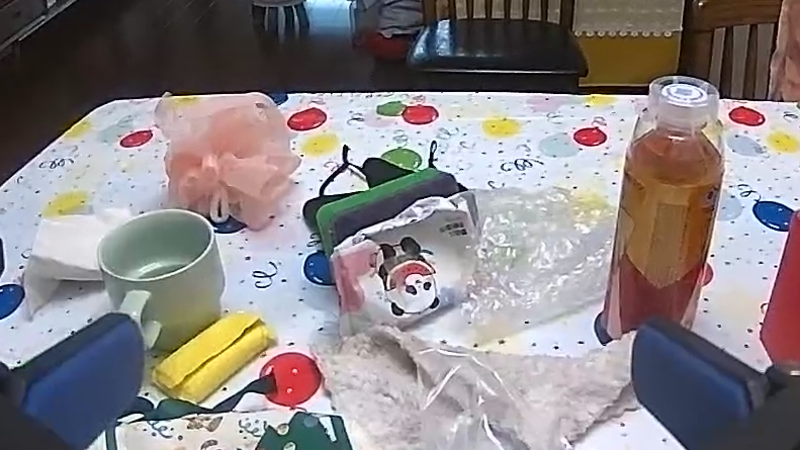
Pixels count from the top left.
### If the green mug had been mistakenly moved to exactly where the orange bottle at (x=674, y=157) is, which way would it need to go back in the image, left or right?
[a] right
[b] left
b

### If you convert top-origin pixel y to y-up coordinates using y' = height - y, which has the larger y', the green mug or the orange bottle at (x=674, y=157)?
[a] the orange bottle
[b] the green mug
a

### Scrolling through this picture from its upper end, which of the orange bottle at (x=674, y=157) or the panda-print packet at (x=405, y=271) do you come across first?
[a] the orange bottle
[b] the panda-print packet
a

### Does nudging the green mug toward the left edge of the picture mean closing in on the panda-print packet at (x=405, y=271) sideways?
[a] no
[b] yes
a

